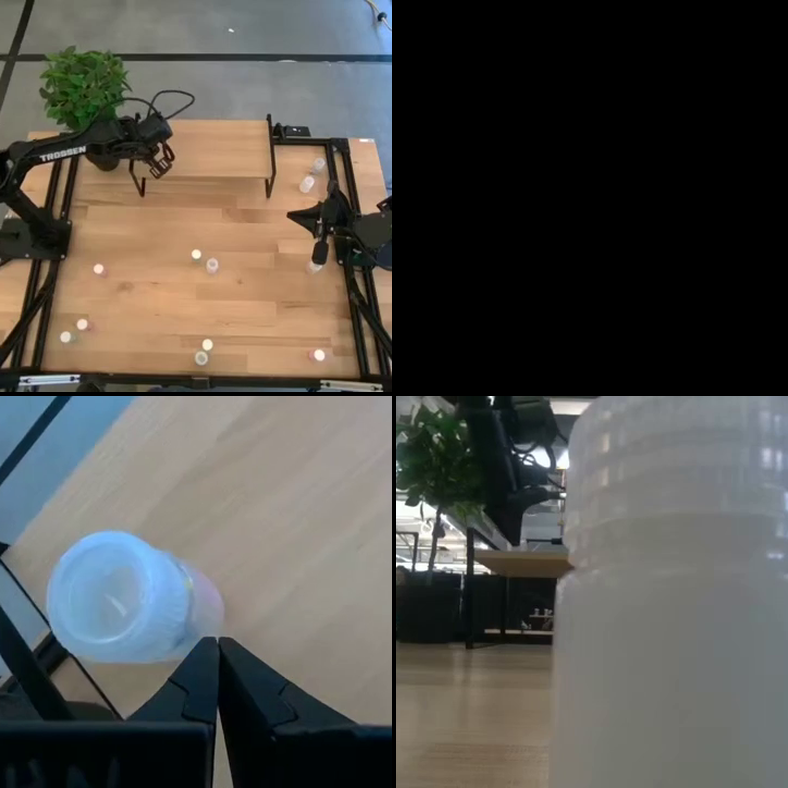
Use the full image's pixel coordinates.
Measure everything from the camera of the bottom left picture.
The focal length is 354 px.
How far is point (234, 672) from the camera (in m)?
0.081
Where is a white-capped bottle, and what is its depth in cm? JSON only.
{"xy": [125, 600], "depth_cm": 10.1}
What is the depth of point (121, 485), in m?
0.156
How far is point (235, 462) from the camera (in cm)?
14.1
